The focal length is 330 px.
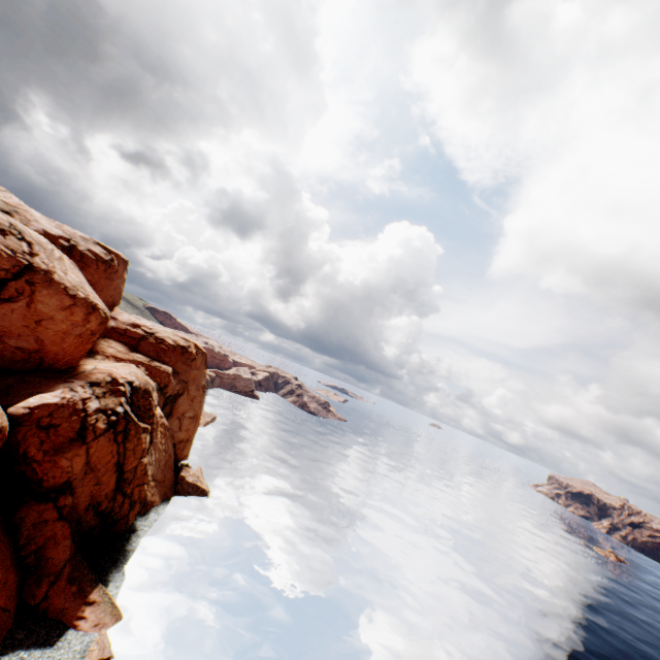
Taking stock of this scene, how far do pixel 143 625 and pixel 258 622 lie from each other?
10.2 m

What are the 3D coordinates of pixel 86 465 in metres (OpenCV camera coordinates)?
(-21.43, 11.92, 29.00)

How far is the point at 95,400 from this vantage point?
31.1 m

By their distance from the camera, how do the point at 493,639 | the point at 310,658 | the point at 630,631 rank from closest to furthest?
the point at 310,658 < the point at 493,639 < the point at 630,631

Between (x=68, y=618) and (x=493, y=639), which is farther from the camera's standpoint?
(x=493, y=639)

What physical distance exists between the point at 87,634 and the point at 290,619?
57.9 feet

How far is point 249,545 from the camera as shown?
41750mm

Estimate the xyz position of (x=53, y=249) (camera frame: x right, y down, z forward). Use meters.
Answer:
(-28.48, -8.33, 33.94)

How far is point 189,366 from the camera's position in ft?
183

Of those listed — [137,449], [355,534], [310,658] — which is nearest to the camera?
[310,658]

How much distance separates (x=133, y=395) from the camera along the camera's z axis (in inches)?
1394

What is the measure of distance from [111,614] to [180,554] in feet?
32.3

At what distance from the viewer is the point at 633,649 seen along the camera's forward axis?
53.8m

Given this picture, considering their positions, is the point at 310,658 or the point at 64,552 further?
the point at 310,658

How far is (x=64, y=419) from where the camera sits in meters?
27.8

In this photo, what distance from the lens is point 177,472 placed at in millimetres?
48469

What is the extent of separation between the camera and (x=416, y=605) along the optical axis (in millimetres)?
42844

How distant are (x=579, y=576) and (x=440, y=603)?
185ft

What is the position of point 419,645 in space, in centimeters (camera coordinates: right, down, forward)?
(982, 3470, 3634)

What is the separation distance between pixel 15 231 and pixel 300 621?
46.2m

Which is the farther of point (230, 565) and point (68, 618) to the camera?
point (230, 565)

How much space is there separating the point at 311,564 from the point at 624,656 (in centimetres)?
5186

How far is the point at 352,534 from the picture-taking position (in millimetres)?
54625
